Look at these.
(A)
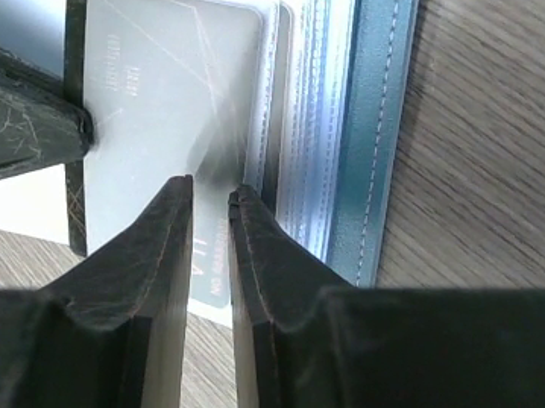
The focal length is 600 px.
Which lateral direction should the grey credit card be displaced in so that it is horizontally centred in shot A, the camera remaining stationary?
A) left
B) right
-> B
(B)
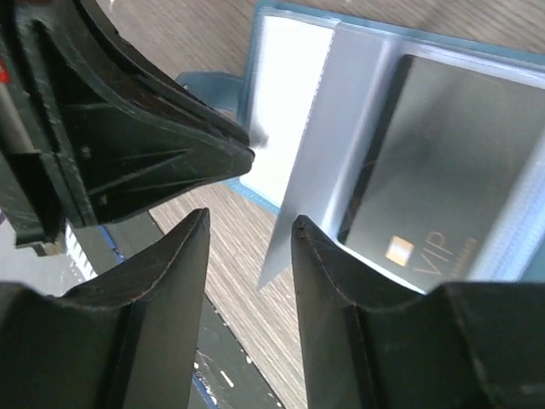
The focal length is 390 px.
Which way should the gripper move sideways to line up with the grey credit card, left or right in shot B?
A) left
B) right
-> B
